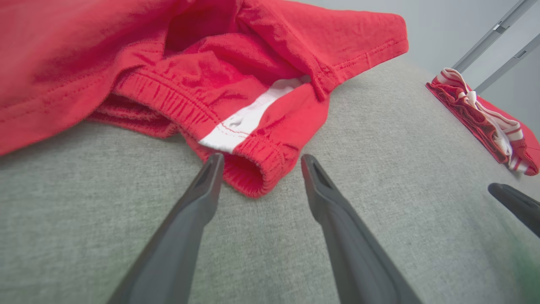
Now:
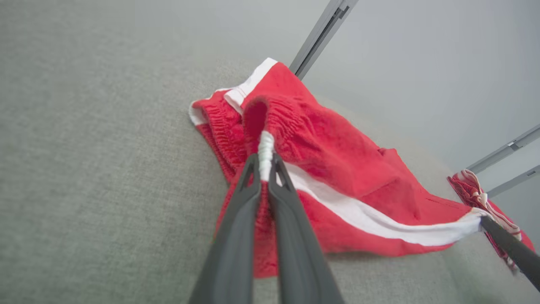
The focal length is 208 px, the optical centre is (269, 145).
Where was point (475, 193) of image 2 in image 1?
[460, 94]
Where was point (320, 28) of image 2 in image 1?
out of view
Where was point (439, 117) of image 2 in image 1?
[412, 17]
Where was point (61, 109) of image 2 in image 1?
out of view
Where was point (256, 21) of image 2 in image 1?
out of view
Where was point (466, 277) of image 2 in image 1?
[460, 211]
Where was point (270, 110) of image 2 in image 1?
moved
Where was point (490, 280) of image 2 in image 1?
[492, 201]
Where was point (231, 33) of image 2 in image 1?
out of view
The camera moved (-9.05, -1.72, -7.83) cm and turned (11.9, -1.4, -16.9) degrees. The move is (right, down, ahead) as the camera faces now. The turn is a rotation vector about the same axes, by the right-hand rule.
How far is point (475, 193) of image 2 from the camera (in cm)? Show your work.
Match in image 1: (460, 94)
Lens distortion: too large to triangulate
Depth ≈ 37.8 cm
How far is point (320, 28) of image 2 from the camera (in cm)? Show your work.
Match in image 1: out of view, so can't triangulate
Depth ≈ 59.0 cm
